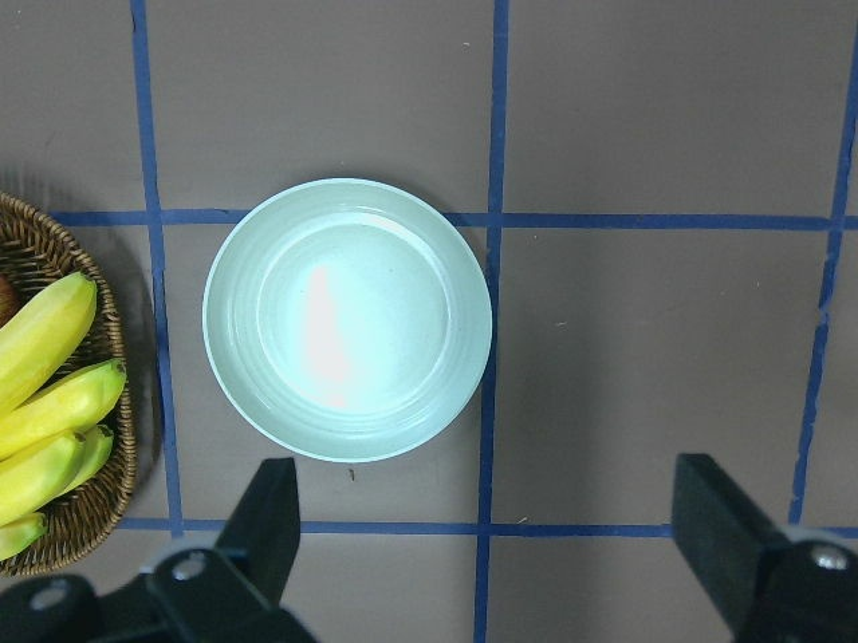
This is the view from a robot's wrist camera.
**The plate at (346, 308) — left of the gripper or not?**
Yes.

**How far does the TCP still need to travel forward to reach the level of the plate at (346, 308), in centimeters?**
Only counting the approach direction, the plate at (346, 308) is forward of the fingertip plane by 29 cm.

